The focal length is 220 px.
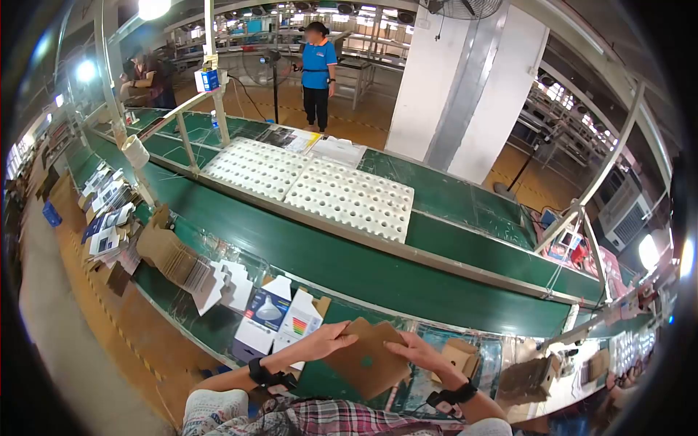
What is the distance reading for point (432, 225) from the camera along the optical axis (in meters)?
1.01

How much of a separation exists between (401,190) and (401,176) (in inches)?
6.13

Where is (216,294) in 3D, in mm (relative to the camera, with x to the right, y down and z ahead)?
(-421, 277, 604)

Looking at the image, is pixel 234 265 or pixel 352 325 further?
pixel 234 265

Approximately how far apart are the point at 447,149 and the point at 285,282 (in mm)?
2138

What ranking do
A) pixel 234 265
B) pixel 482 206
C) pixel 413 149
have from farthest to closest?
pixel 413 149 → pixel 482 206 → pixel 234 265

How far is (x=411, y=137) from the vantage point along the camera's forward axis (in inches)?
85.94

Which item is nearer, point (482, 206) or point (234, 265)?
point (234, 265)

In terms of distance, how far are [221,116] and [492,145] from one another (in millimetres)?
2357

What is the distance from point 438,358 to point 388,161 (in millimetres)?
1096

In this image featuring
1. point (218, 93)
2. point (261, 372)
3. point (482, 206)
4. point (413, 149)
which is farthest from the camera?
point (413, 149)

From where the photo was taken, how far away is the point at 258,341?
21.86 inches

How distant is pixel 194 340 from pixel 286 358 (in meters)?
0.52

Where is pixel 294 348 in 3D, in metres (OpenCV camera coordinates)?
(-0.082, 0.225, 0.302)

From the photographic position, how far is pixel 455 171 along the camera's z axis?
2319 millimetres

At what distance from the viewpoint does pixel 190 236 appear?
809 mm

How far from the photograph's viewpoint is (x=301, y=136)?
1358 millimetres

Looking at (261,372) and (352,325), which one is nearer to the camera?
(261,372)

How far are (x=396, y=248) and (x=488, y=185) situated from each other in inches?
88.64

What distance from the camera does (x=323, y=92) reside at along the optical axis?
7.157ft

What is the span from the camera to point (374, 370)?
357 millimetres

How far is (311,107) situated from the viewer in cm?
235.6

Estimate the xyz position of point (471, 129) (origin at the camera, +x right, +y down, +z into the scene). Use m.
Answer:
(1.248, -0.784, 1.866)
